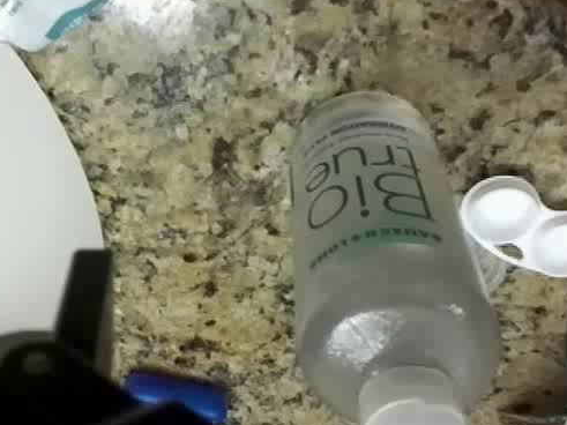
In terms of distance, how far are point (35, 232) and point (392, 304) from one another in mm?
209

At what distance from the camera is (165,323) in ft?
1.342

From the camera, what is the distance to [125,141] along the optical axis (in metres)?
0.354

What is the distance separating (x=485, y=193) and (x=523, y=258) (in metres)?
0.038

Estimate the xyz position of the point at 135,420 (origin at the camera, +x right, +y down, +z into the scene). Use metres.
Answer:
(-0.017, 0.023, 0.094)

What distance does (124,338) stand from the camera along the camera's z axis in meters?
0.415

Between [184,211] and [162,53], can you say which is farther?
[184,211]

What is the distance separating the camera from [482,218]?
365 mm

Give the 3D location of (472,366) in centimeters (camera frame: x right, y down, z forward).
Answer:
(5.2, 4.3, 24.6)

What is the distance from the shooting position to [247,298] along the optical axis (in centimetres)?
40.1

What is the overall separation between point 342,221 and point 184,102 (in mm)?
105

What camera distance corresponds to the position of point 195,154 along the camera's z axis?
1.173ft

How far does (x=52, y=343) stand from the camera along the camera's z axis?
0.378 ft

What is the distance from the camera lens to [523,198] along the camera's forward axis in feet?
1.181

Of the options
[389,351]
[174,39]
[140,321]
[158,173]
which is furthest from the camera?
[140,321]

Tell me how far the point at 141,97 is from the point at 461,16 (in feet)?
0.422

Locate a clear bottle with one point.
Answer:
(390, 265)
